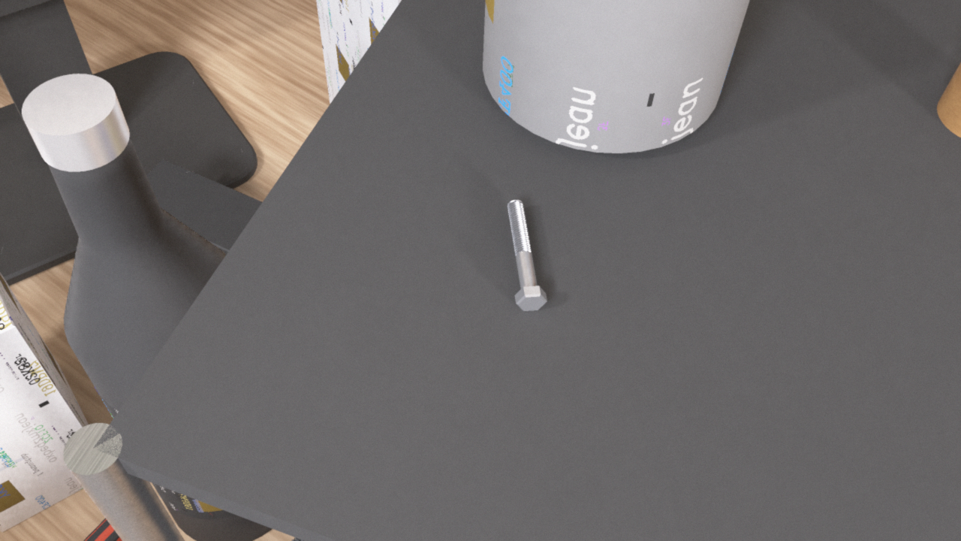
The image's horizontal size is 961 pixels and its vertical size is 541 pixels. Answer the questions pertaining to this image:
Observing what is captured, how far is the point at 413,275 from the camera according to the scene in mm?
270

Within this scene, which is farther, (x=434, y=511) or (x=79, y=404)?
(x=79, y=404)

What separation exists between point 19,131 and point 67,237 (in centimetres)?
12.1

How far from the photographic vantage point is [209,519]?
1.610 ft

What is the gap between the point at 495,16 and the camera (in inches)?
11.17

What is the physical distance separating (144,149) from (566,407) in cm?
54.5

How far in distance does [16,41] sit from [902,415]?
584mm

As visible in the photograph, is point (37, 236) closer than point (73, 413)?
No

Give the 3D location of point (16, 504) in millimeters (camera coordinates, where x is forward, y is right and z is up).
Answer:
(513, -260, -131)

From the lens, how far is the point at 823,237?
284 mm

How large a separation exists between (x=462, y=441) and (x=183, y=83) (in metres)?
0.589

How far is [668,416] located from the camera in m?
0.244

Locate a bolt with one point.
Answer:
(524,259)

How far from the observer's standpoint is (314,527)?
0.223 metres

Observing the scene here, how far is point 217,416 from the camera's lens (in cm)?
24.0

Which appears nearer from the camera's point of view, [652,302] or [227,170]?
[652,302]

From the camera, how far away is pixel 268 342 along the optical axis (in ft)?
0.834

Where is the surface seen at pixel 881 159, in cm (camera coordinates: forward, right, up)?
(30.5, 13.3, 3.7)
